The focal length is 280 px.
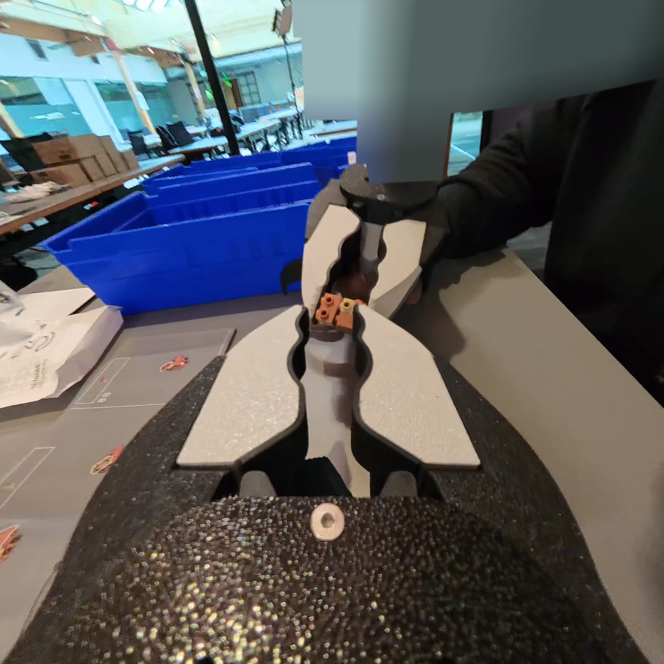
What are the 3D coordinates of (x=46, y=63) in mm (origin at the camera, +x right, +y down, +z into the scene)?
(-4921, -4629, 4808)

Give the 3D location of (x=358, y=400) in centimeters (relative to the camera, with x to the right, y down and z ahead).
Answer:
(0.7, 1.9, 7.7)

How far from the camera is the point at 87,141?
6.678 ft

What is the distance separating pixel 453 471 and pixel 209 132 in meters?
5.39

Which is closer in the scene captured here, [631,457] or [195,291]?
[631,457]

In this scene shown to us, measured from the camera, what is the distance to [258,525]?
0.158 ft

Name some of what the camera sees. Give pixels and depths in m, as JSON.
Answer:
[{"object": "white bag", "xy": [43, 352], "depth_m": 0.268}]

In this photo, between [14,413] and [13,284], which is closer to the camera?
[14,413]

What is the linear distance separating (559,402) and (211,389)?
0.22m

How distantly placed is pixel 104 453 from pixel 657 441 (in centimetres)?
35.8

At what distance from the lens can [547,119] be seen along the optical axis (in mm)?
294

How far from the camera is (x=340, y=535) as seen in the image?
0.157ft

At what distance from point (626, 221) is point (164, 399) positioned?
390 mm

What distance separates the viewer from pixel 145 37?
4.93 meters

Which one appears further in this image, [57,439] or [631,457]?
[57,439]

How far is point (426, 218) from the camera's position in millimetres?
191

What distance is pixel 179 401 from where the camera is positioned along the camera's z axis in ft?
0.25

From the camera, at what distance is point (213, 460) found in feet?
0.20
